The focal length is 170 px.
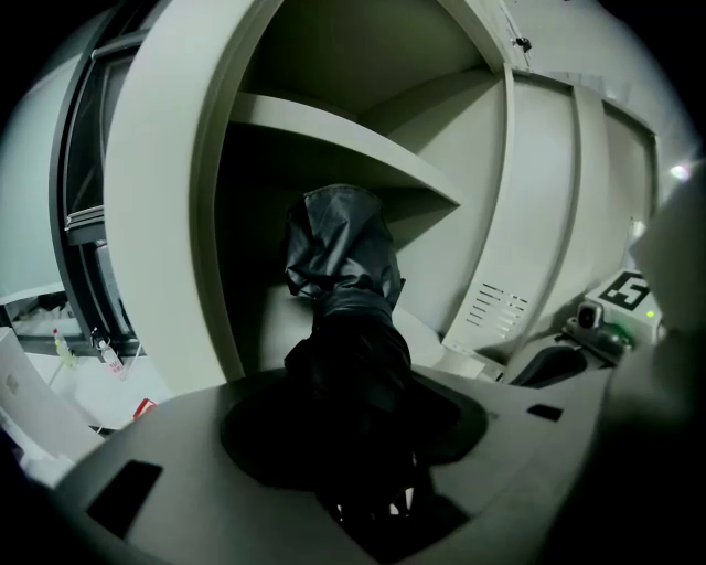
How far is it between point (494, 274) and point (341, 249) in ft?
0.657

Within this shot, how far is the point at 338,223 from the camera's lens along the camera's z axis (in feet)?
0.374

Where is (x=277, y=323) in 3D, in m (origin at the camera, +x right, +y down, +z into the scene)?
(-0.100, 0.055, 0.206)

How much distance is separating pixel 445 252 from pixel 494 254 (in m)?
0.070

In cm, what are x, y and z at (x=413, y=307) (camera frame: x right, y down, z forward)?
(10.6, 4.4, 28.3)

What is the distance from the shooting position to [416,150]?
245 mm

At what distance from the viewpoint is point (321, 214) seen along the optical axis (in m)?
0.116

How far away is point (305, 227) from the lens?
11.9 centimetres

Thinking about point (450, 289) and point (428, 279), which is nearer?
point (450, 289)

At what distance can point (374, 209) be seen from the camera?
0.125 meters

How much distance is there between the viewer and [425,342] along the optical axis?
0.715ft

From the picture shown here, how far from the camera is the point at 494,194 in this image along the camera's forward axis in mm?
158

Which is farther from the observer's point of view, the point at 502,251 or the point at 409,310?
the point at 409,310

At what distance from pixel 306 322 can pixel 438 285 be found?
20.3 centimetres

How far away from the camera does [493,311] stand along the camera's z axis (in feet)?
0.599

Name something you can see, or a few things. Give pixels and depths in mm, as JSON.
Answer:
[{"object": "folded black umbrella", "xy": [342, 276], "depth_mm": 117}]

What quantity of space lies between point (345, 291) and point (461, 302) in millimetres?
184

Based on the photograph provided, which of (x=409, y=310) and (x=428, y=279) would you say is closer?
(x=428, y=279)
